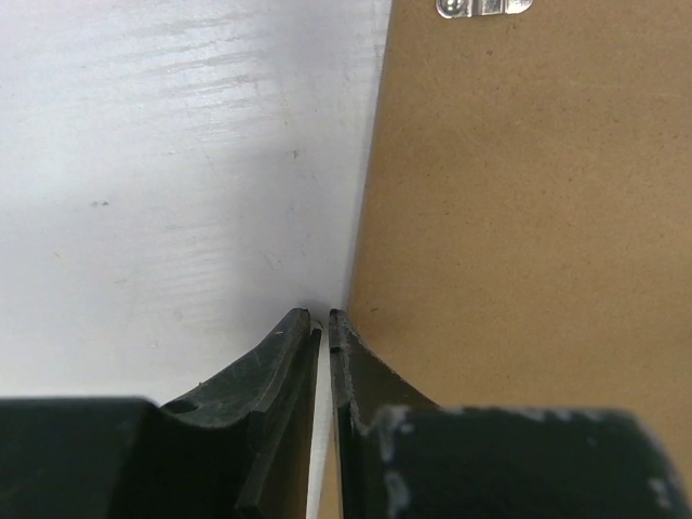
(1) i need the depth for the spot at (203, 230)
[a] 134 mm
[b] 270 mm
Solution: [a] 134 mm
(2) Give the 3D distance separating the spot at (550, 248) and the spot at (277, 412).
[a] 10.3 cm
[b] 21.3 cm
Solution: [a] 10.3 cm
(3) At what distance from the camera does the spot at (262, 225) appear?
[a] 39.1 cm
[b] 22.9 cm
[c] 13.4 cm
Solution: [c] 13.4 cm
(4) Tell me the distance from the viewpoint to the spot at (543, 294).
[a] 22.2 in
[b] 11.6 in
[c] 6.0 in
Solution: [c] 6.0 in
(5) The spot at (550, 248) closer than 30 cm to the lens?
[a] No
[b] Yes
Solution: [b] Yes
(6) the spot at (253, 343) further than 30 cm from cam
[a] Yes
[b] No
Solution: [b] No
